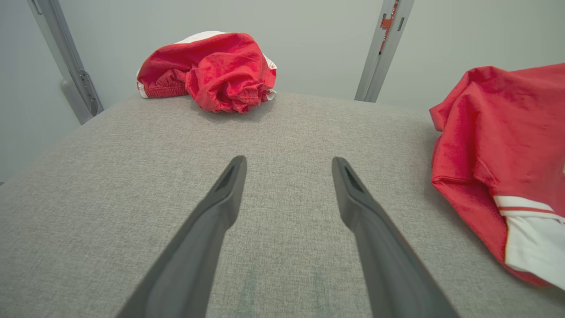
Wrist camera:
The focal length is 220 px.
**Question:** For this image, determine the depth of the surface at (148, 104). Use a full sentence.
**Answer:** The camera is separated from the surface at (148, 104) by 34.0 centimeters.

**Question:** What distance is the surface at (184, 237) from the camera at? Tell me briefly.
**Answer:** The surface at (184, 237) is at a depth of 6.4 centimeters.

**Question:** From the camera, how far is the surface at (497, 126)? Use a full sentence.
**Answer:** The distance from the camera to the surface at (497, 126) is 20.7 centimeters.

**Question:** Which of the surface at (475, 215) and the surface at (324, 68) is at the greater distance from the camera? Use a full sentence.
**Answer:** Of the surface at (475, 215) and the surface at (324, 68), the more distant from the viewpoint is the surface at (324, 68).

